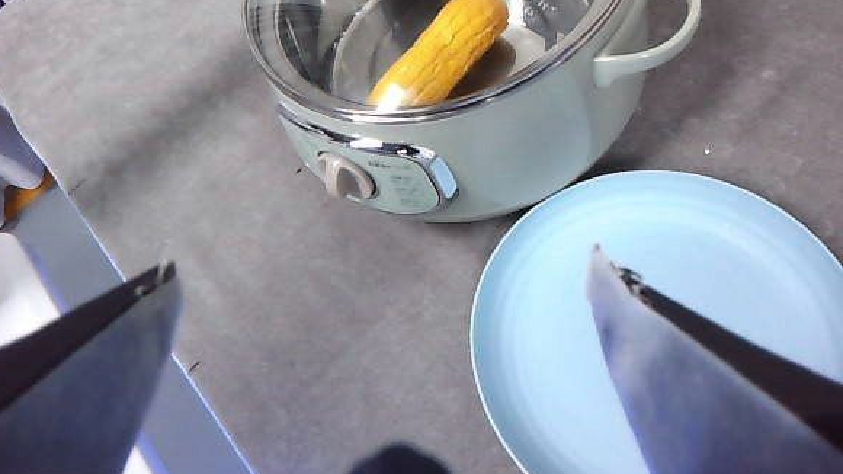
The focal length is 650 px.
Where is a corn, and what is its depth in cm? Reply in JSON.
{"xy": [470, 22], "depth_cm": 41.6}
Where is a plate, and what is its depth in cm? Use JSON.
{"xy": [712, 244], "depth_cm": 38.2}
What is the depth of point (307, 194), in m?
0.49
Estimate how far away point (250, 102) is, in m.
0.57
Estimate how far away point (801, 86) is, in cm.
42.6
